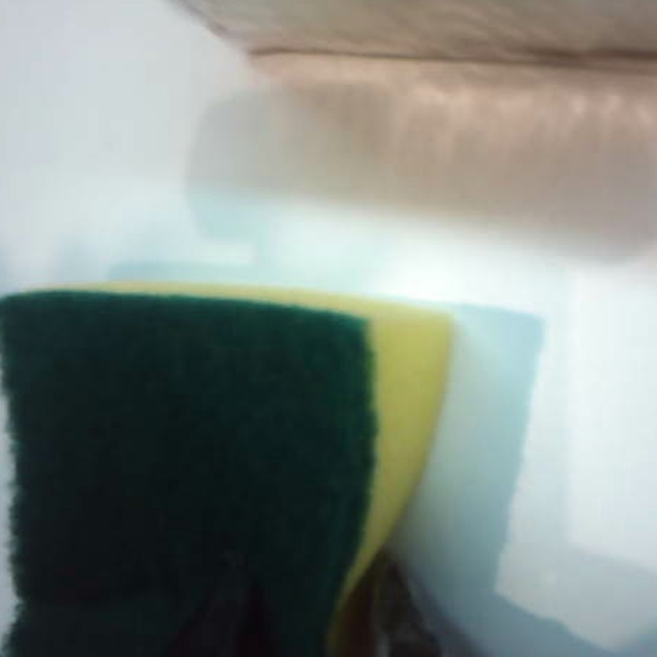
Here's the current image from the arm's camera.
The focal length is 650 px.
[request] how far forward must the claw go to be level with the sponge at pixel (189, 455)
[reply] 0.011 metres
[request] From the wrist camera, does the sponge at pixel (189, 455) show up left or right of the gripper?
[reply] Left
